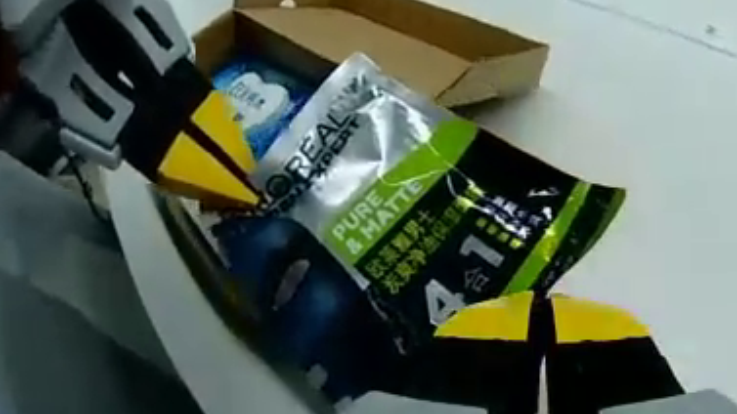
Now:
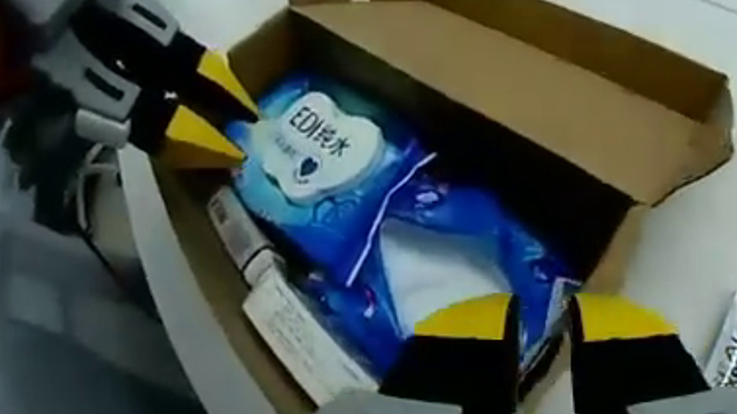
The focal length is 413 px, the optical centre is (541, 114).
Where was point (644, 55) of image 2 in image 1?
[490, 37]
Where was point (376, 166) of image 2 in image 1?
[280, 113]
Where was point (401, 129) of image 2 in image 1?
[301, 90]
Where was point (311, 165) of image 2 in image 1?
[239, 116]
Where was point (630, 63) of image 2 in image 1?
[480, 44]
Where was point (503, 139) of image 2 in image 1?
hidden
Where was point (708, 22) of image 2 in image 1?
[570, 16]
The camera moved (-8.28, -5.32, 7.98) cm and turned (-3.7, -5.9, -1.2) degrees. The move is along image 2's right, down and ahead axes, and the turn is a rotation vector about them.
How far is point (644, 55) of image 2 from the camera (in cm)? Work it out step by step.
Match in image 1: (490, 37)
Lens distortion: small
Corrected for the turn = (490, 37) rotated by (3.7, 5.9, 1.2) degrees = (534, 9)
Disparity in x = 534 − 644 = -110 px
Pixels from centre = 534 − 541 = -7 px
Depth = (focal length × move right − pixels from centre × move ahead) / disparity = (413 × (-8.28) − (-7) × 7.98) / (-110) = (-3419.64 − (-55.86)) / (-110) = -3363.78 / (-110) = 30.6 cm
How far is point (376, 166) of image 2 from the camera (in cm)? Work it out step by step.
Match in image 1: (280, 113)
Lens distortion: too large to triangulate
Estimated depth ≈ 22.7 cm
